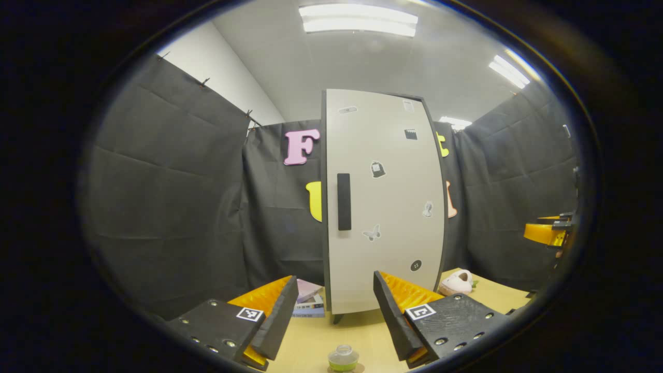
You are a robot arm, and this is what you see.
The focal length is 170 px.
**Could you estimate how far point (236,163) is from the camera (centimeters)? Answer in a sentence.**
The camera is separated from point (236,163) by 116.6cm.

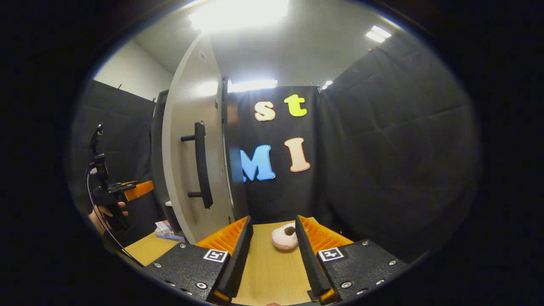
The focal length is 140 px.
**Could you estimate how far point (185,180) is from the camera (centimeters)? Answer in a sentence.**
The camera is separated from point (185,180) by 17.5cm.

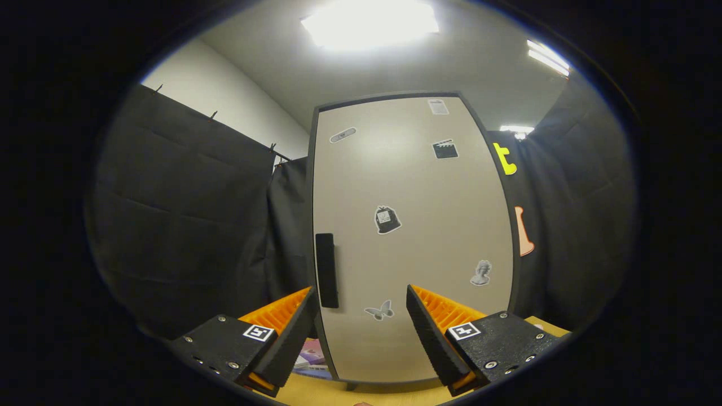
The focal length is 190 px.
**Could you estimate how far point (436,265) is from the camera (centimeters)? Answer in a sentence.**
The camera is separated from point (436,265) by 27.0cm.

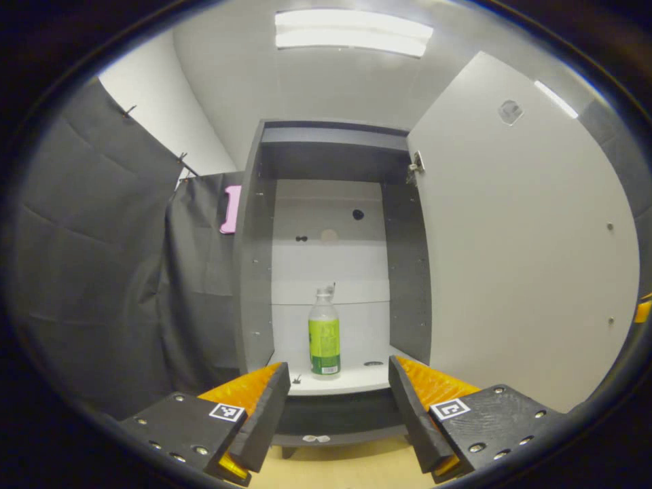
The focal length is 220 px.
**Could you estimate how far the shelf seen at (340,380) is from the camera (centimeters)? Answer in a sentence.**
The camera is separated from the shelf seen at (340,380) by 37.6cm.

